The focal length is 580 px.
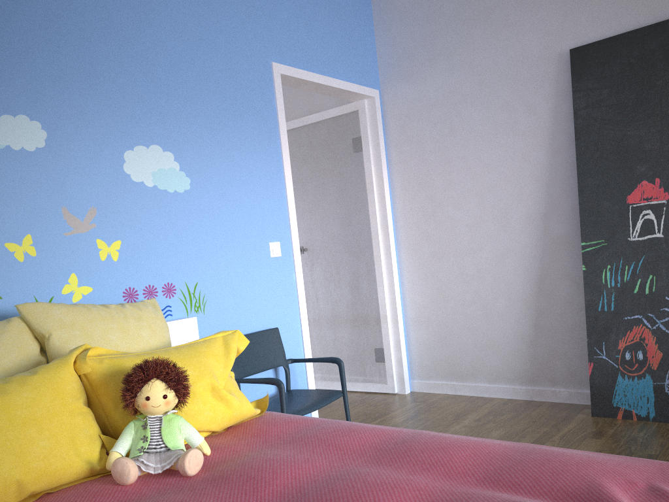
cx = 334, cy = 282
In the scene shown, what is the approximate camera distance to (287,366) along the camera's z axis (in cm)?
307

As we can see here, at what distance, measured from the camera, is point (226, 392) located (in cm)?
191

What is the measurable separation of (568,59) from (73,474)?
10.4 feet

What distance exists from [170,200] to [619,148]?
231 centimetres

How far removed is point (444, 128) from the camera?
12.4ft

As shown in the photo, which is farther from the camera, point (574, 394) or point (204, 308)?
point (574, 394)

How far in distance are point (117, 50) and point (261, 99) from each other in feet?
2.78

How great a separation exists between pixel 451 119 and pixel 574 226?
1.05 meters

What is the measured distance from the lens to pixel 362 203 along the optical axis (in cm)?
411

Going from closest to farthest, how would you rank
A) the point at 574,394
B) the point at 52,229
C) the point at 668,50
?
the point at 52,229 → the point at 668,50 → the point at 574,394

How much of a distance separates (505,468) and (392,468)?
0.28 m

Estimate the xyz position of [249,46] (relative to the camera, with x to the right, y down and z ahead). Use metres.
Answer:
(-0.45, -1.27, 3.11)

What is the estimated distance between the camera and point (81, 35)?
2383mm

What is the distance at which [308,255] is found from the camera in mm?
4429

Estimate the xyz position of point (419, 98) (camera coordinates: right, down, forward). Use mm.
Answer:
(565, -1231, 3863)

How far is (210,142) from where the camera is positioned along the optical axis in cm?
287

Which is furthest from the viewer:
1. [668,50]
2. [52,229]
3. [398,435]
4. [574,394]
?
[574,394]

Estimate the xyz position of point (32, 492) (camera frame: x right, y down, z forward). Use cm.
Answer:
(-78, 54, 149)

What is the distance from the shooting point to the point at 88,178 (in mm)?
2372

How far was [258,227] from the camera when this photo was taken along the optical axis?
308cm

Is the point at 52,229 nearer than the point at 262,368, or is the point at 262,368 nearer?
the point at 52,229

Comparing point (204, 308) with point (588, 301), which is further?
point (588, 301)

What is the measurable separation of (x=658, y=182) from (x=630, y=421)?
1.23m
